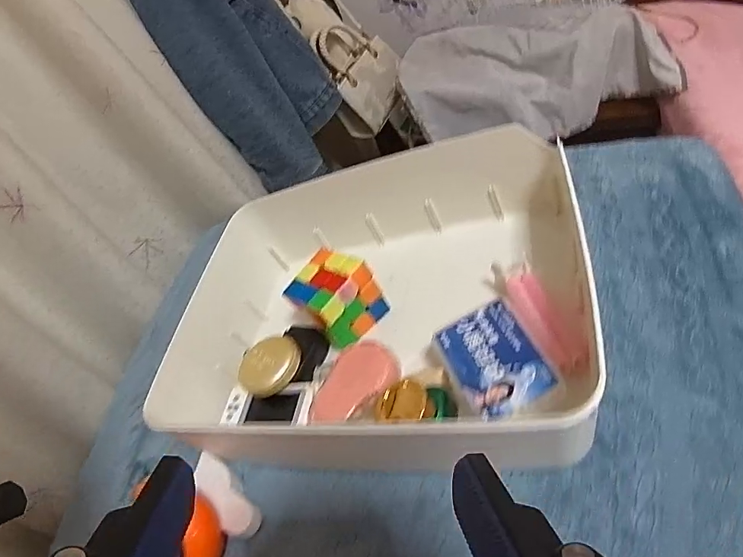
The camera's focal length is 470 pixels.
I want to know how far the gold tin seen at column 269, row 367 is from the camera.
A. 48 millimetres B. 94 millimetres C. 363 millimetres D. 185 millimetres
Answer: C
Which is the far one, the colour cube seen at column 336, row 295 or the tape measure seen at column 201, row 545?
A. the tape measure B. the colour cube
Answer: B
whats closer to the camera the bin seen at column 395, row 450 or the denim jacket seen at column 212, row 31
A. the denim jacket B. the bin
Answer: B
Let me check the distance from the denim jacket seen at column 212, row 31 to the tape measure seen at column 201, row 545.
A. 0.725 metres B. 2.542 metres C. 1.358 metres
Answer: A
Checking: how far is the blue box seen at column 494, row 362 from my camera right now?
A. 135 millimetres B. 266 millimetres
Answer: B
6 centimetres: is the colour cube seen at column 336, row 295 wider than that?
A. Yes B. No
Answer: A
